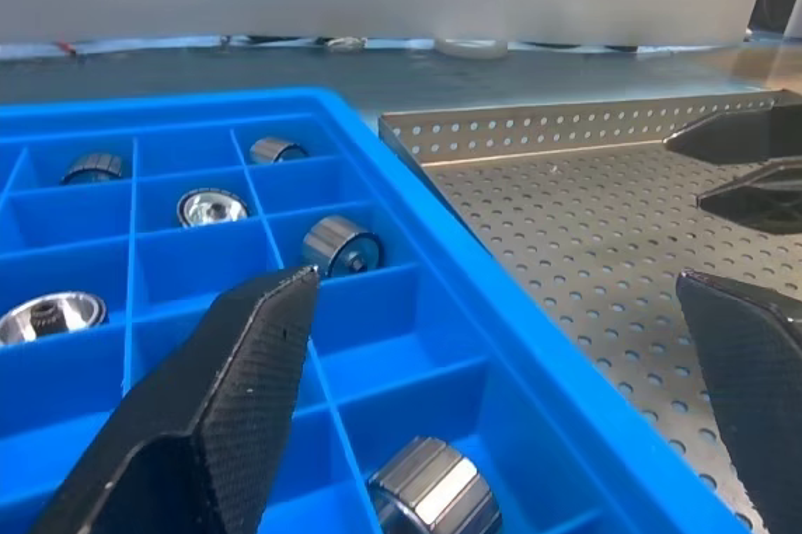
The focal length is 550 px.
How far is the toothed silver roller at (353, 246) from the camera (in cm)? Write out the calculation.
Physical size ≈ 3.5 cm
Opposite edges: (303, 246), (382, 246)
Apparent size = 382 - 303 = 79 px
Depth = focal length · physical size / apparent size = 550 · 3.5 / 79 = 24.4 cm
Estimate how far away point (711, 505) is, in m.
0.12
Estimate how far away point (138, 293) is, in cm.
20.5
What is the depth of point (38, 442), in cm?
17.4
